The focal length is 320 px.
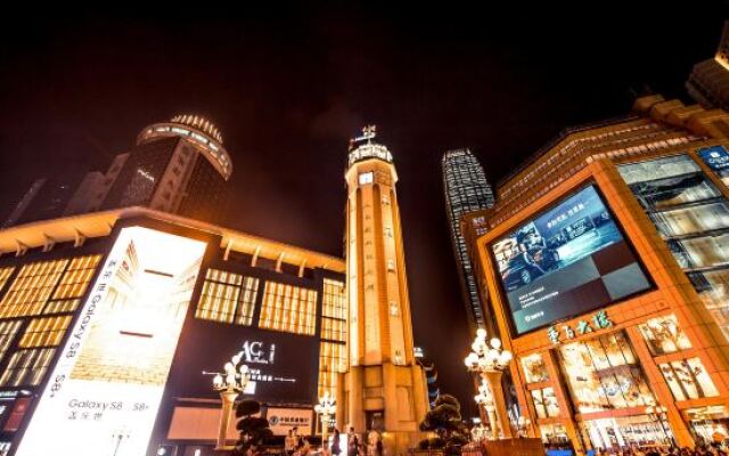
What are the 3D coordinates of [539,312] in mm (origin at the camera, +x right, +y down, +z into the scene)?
(16349, 7935, 30344)

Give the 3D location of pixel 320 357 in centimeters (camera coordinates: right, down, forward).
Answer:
(-483, 1423, 3572)

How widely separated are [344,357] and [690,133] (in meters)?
44.5

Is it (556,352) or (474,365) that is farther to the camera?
(556,352)

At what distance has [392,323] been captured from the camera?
28859mm

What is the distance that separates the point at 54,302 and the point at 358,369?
3131 centimetres

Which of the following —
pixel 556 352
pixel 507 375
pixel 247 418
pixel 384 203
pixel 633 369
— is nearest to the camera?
pixel 247 418

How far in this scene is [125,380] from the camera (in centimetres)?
2755

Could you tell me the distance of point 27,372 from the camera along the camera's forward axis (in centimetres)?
2839

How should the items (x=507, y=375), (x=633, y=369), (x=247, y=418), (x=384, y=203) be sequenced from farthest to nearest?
(x=507, y=375) → (x=384, y=203) → (x=633, y=369) → (x=247, y=418)

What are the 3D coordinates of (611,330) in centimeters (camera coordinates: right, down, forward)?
(1895, 783, 2494)

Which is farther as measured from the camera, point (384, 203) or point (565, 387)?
point (384, 203)

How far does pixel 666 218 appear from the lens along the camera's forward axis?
26.8 meters

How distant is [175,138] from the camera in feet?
185

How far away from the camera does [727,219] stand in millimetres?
25609

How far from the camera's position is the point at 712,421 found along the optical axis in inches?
771

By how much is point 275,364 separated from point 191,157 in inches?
1659

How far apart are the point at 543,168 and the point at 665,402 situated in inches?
1101

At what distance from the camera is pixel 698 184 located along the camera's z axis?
27.7m

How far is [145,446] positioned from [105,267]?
16.4m

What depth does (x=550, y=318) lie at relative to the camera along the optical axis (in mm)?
29250

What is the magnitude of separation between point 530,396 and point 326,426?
19.8m
